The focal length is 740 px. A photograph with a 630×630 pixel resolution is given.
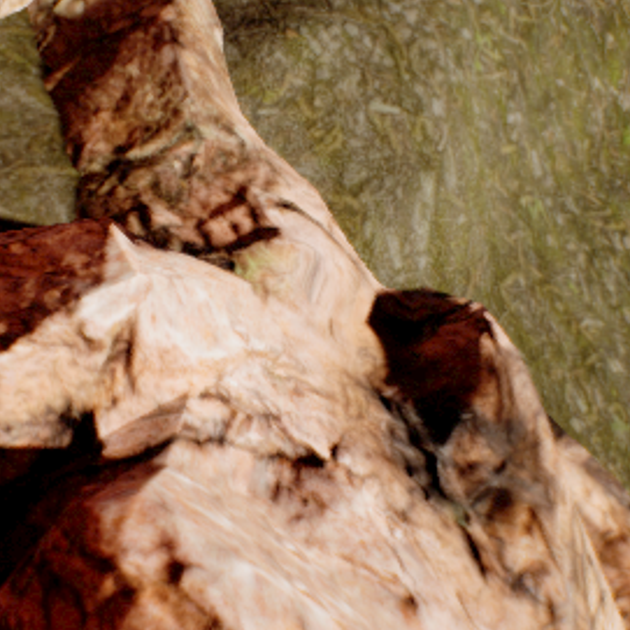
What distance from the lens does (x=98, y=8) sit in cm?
1841

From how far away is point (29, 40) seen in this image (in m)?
17.6

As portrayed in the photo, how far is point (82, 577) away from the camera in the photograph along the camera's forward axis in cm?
726

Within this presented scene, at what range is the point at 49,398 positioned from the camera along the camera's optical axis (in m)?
10.3

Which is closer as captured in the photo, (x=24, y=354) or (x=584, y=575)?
(x=24, y=354)

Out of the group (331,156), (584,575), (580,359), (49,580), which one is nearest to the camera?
(49,580)

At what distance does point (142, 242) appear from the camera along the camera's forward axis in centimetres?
1372

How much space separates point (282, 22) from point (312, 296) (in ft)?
30.8

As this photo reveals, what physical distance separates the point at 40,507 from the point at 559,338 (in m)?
19.4

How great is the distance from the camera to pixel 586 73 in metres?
32.3

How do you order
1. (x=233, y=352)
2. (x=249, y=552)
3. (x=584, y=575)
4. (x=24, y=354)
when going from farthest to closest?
1. (x=584, y=575)
2. (x=233, y=352)
3. (x=24, y=354)
4. (x=249, y=552)

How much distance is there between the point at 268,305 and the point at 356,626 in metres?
7.10

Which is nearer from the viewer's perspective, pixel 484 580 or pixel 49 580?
pixel 49 580

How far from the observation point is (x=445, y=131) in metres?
23.1

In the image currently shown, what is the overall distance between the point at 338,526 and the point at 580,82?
1027 inches

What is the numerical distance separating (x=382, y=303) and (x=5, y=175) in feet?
30.8

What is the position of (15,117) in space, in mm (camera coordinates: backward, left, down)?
(-16265, 6802, -4490)

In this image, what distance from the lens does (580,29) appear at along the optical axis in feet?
107

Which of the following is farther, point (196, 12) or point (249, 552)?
point (196, 12)

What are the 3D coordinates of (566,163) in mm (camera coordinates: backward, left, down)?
(-29864, -9968, -6119)

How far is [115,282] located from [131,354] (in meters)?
1.12

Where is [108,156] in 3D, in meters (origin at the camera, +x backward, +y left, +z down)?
(-16.36, 4.69, -3.59)

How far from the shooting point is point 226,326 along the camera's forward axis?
1337 cm
